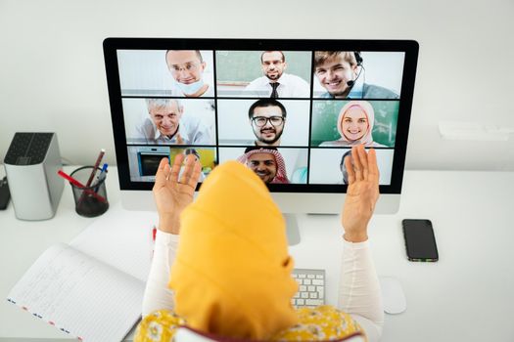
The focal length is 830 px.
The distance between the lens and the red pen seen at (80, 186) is 1.78 m.
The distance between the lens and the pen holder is 1.80 m.
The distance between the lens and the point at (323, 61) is 1.54 m.
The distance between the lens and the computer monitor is 1.59 m.
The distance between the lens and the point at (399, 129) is 1.59 m.
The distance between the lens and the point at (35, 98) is 1.93 m.
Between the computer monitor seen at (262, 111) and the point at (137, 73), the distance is 0.25 m.
